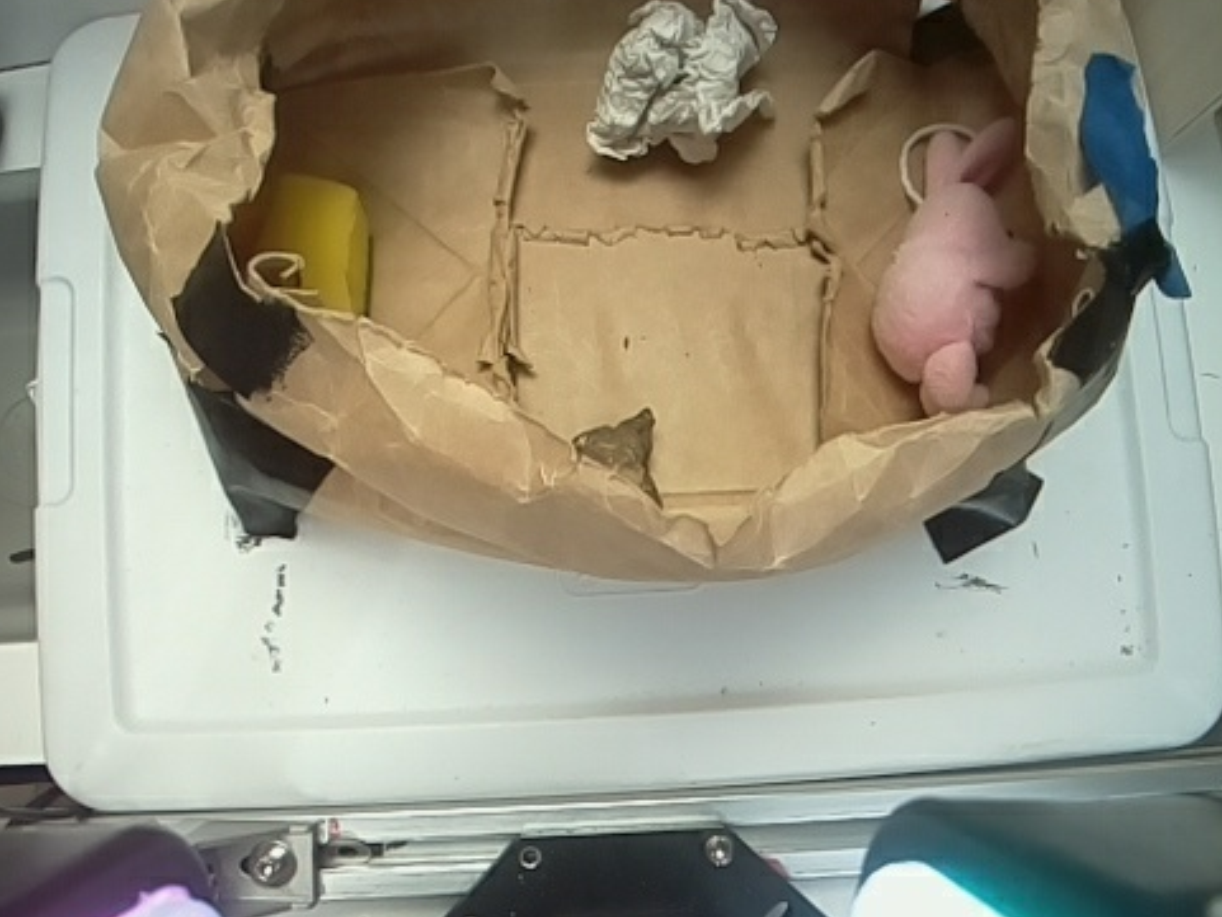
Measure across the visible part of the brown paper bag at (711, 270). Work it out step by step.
Actual span ~ 21.6 cm
Endpoints: (130, 270), (1101, 270)
Span in pixels = 1101 - 130 = 971 px
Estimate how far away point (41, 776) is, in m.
0.297
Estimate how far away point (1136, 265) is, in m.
0.168
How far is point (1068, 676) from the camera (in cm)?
27.3
